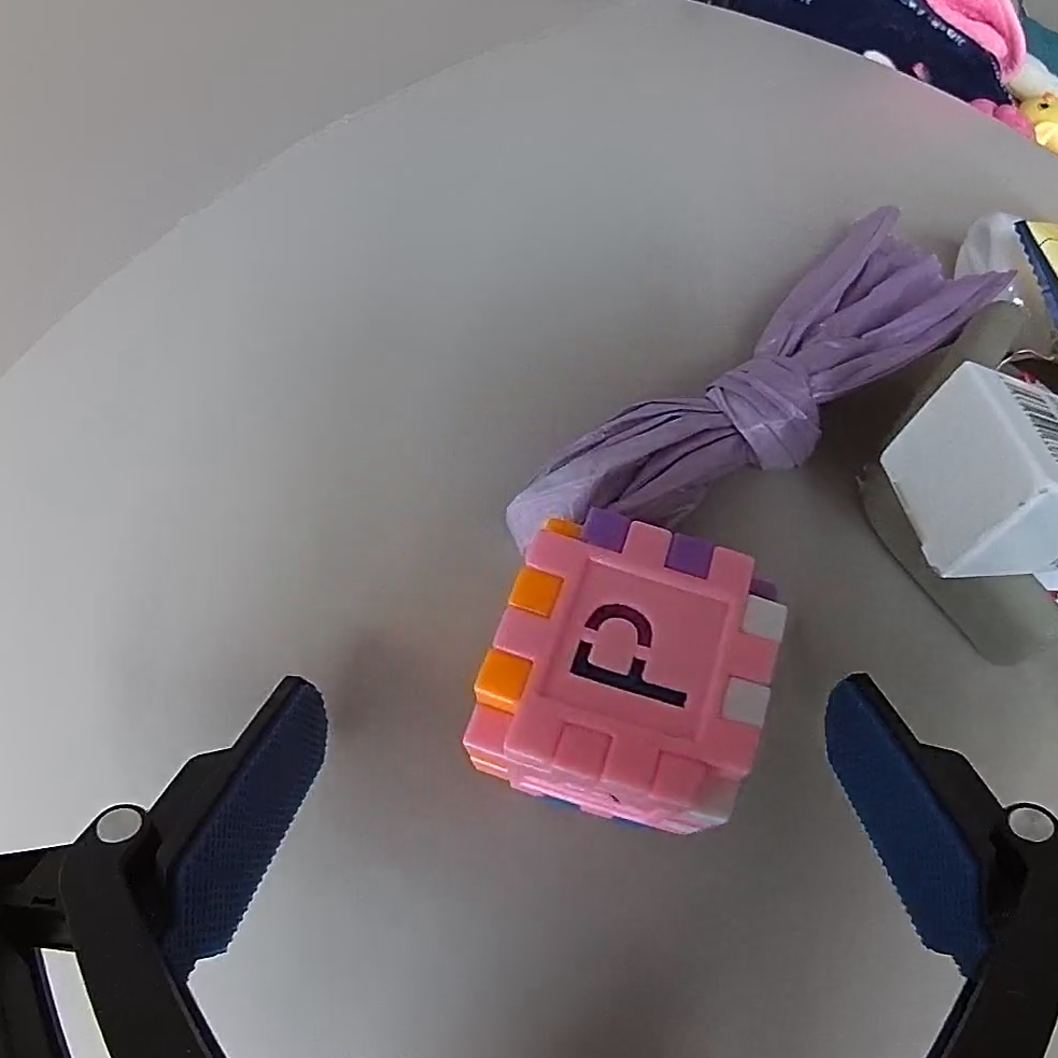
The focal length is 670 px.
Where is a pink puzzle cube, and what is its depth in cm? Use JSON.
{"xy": [611, 696], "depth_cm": 8.4}
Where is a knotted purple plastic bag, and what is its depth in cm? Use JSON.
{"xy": [750, 409], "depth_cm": 12.9}
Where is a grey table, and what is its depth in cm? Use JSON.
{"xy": [147, 376], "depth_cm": 15.3}
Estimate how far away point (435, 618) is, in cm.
12.6
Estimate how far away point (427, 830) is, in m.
0.106
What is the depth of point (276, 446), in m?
0.144
